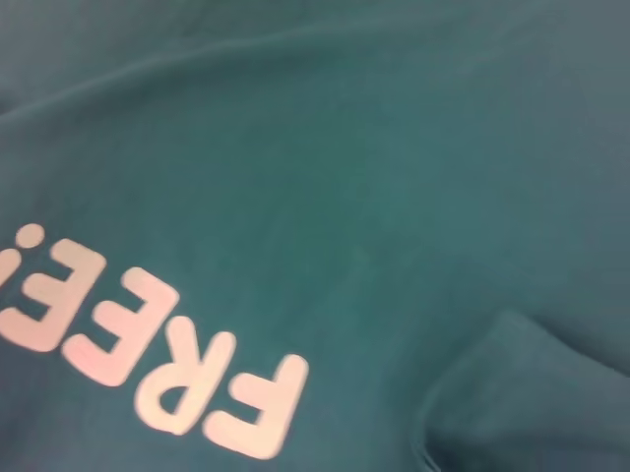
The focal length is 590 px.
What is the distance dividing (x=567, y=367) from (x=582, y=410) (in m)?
0.02

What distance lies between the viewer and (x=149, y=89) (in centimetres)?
34.0

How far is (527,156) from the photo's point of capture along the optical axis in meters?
0.31

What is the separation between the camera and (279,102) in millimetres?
335

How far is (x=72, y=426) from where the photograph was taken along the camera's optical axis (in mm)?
271

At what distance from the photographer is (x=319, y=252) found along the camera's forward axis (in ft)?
0.98

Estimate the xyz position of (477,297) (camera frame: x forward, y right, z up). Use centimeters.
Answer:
(28.3, 7.4, -2.8)

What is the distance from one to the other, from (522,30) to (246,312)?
0.22 metres

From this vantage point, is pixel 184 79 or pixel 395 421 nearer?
pixel 395 421

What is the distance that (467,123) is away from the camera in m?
0.32

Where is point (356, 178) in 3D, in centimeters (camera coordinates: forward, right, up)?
(31.3, 1.9, 3.1)

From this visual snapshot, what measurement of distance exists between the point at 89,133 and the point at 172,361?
14.0 centimetres

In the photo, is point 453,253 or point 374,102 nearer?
point 453,253

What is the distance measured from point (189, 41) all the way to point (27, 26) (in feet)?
0.34

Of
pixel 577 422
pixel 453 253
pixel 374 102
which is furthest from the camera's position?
pixel 374 102

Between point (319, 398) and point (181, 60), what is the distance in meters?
0.21

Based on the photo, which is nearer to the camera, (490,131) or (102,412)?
(102,412)

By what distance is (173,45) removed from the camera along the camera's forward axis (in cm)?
35.5

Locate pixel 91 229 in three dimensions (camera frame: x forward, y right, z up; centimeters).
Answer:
(31.0, -11.8, 0.4)

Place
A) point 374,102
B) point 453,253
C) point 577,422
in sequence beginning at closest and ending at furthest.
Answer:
1. point 577,422
2. point 453,253
3. point 374,102

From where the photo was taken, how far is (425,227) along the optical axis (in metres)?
0.30

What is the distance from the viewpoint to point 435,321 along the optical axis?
280mm

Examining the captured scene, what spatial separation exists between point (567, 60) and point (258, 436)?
0.26 meters
